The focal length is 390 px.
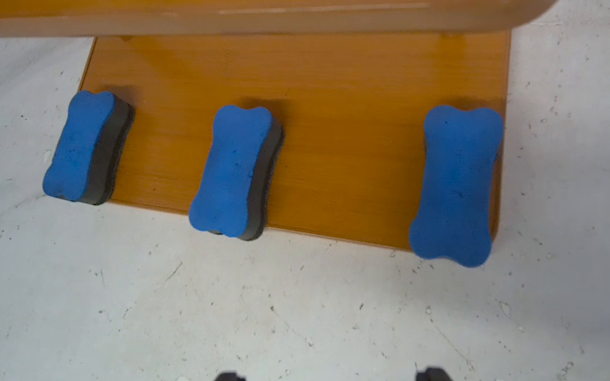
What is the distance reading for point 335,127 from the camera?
0.763ft

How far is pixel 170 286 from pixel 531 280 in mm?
209

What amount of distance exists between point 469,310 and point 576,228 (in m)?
0.065

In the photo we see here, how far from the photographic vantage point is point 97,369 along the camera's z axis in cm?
26.4

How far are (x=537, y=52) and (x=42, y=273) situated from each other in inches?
13.92

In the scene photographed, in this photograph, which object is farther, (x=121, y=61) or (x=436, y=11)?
(x=121, y=61)

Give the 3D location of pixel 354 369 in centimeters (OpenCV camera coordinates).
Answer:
(2.6, 8.7, 21.0)

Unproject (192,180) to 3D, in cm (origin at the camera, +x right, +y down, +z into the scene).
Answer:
(-7.2, -0.7, 25.9)

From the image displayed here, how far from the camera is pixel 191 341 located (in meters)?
0.246

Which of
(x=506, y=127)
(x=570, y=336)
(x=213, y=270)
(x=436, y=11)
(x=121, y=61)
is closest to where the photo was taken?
(x=436, y=11)

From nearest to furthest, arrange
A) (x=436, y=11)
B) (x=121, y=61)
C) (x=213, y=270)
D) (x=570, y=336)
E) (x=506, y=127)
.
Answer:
1. (x=436, y=11)
2. (x=570, y=336)
3. (x=506, y=127)
4. (x=213, y=270)
5. (x=121, y=61)

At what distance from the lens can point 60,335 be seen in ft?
0.917

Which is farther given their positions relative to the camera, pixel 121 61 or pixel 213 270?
pixel 121 61

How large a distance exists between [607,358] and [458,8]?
0.580ft

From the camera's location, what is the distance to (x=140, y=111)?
0.939ft

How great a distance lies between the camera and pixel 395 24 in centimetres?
8.9

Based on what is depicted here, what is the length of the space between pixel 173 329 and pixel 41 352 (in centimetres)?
10.4

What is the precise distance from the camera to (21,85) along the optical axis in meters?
0.352

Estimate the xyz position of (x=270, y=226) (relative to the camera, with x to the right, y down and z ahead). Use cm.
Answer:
(-2.0, 1.9, 23.4)

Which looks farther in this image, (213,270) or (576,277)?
(213,270)

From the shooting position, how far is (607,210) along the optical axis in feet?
0.607

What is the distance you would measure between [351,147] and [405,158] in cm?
3.2

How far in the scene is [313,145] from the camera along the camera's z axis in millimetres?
235
